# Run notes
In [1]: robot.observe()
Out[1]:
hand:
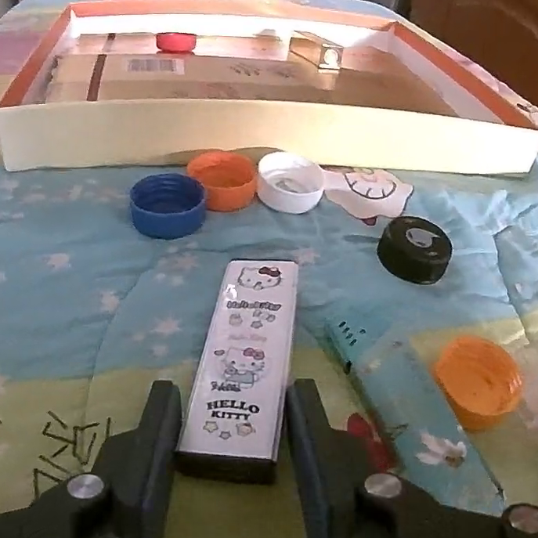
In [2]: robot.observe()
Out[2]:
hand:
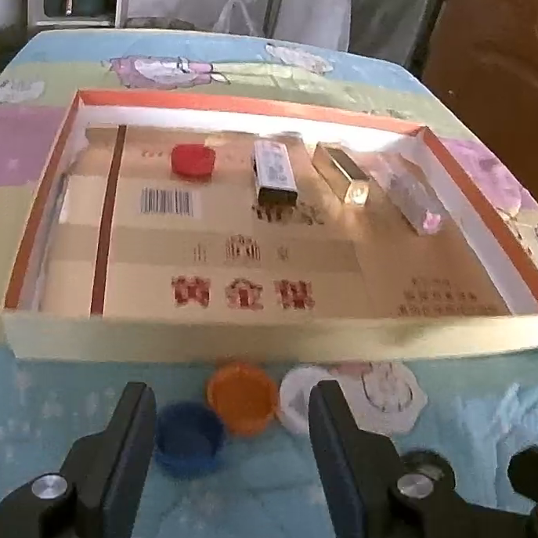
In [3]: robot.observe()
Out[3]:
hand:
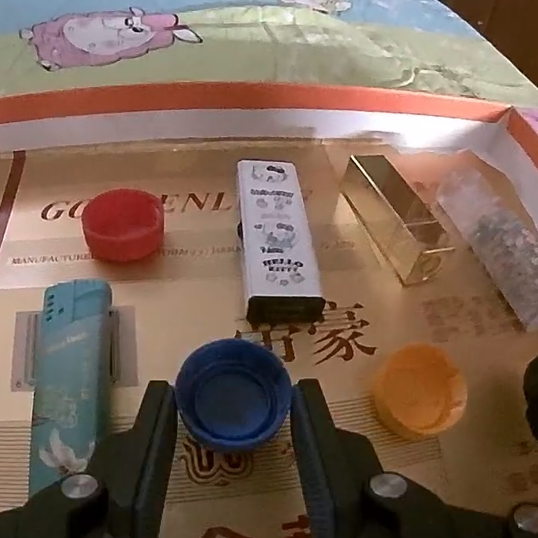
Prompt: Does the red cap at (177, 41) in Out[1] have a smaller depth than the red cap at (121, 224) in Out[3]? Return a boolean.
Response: False

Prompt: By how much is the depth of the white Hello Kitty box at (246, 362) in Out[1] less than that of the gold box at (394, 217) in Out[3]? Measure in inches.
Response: 1.8 inches.

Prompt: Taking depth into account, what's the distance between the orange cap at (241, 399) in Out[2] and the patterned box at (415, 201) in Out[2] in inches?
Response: 7.8 inches.

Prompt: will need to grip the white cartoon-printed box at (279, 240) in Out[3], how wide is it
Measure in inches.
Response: 1.0 inches.

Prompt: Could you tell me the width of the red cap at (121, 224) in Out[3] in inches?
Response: 1.1 inches.

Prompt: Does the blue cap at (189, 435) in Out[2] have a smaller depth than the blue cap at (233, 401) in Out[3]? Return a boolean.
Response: False

